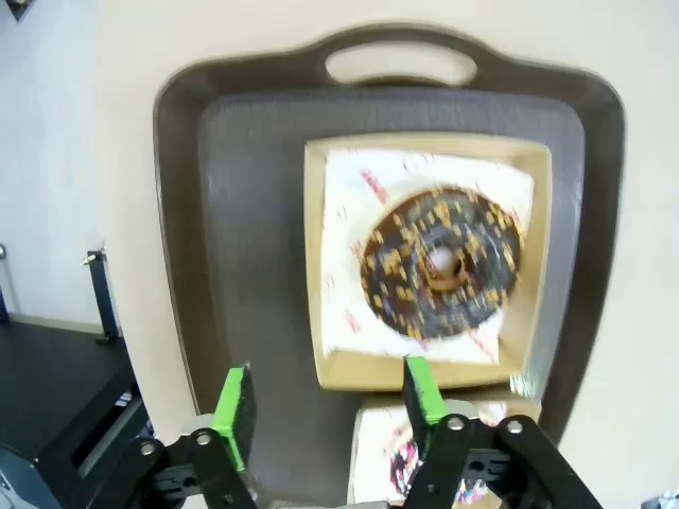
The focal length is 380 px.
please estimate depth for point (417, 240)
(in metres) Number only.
0.199
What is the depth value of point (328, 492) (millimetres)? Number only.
310
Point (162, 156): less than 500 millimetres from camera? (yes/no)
Yes
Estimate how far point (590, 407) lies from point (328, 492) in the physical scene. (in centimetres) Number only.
25.1
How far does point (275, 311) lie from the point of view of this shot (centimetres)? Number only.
25.7
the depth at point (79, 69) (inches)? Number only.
37.0
